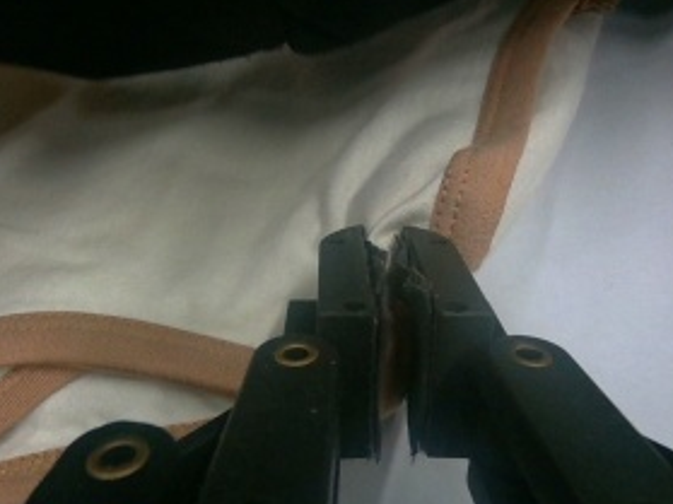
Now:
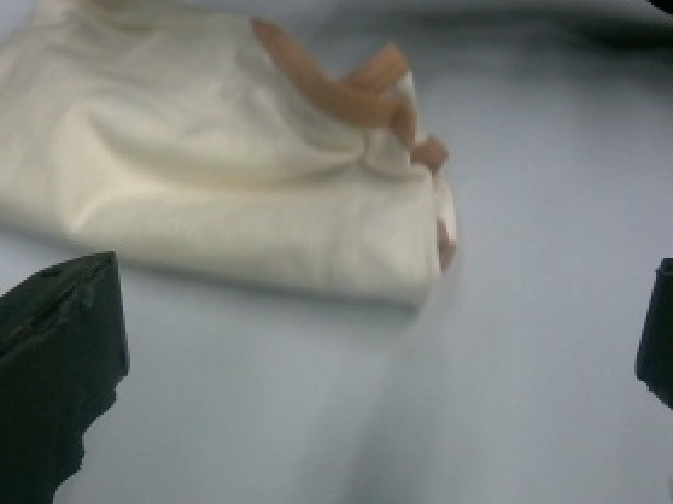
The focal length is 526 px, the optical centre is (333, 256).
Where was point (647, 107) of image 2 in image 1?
out of view
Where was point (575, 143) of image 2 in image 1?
out of view
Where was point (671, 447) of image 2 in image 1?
out of view
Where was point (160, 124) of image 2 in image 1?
out of view
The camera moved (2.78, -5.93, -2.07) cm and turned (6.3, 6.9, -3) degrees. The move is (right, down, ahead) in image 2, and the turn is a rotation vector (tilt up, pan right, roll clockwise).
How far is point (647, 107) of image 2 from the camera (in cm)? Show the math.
Match in image 1: out of view, so can't triangulate
Depth ~ 28.1 cm
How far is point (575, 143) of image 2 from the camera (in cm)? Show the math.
Match in image 1: out of view, so can't triangulate
Depth ~ 25.7 cm
